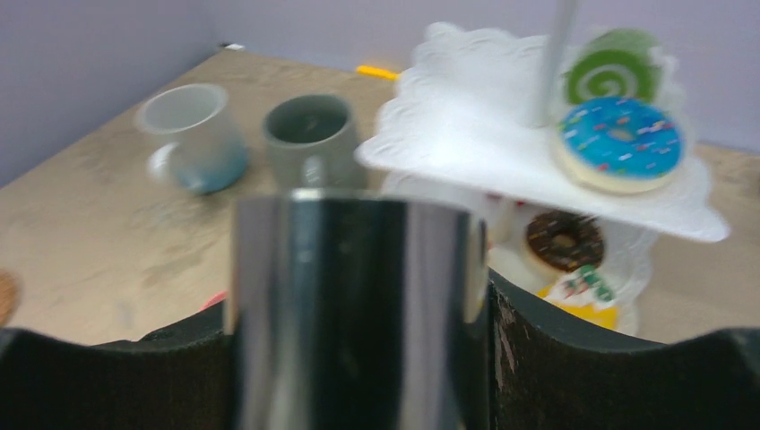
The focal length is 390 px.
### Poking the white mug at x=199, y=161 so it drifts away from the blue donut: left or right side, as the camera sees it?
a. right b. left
a.

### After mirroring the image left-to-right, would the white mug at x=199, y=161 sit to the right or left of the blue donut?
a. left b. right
b.

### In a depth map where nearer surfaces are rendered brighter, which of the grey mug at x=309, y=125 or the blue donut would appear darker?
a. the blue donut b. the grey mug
b.

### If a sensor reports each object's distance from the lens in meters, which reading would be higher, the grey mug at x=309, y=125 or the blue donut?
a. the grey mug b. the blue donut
a.

